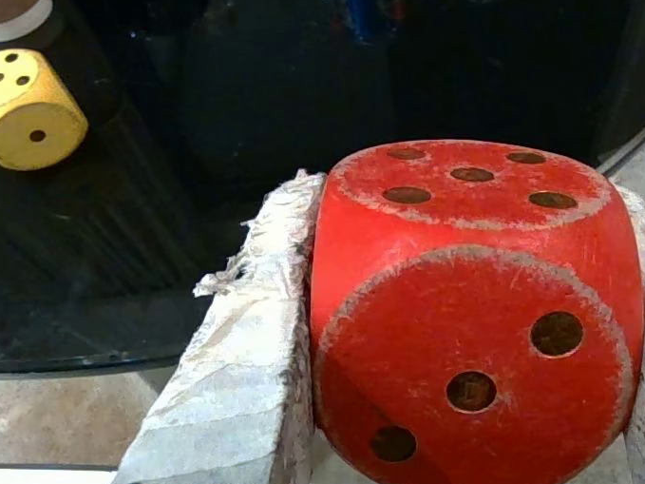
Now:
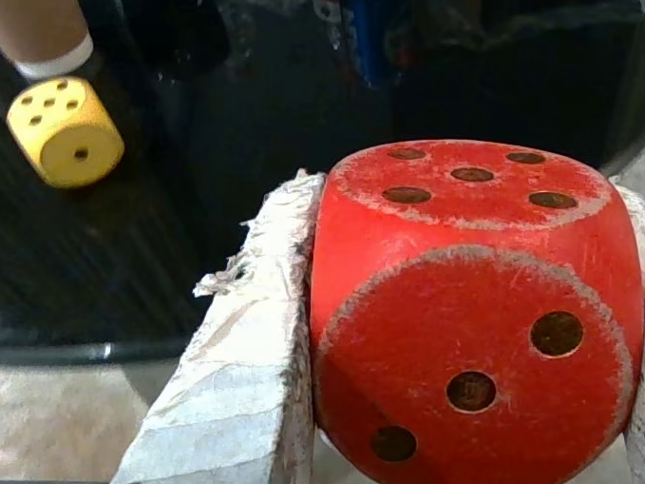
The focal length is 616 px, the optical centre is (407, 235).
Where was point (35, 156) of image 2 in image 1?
out of view
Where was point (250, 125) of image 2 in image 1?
[228, 96]
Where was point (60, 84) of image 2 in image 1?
[9, 55]
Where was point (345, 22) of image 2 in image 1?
out of view
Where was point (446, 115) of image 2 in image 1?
[445, 84]
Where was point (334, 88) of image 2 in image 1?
[321, 52]
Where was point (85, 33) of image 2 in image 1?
out of view
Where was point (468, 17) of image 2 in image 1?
out of view
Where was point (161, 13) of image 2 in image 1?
out of view
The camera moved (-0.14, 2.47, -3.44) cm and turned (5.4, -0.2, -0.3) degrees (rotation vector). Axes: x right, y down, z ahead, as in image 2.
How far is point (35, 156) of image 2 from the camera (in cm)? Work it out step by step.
Same point in image 1: out of view, so can't triangulate
Depth by eye ~ 36.5 cm
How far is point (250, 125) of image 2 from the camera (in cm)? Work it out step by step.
Same point in image 1: (228, 96)
Lens distortion: small
With the camera's turn undone = (228, 96) rotated by (-5.4, 0.2, 0.3) degrees = (234, 155)
Disparity in y = 155 - 125 = 30 px
Pixels from centre = 155 - 235 = -80 px
Depth = (focal length * move down - pixels from centre * move ahead) / disparity = (616 * 2.47 - (-80) * (-3.44)) / 30 = (1521.52 - 275.2) / 30 = 1246.32 / 30 = 41.5 cm
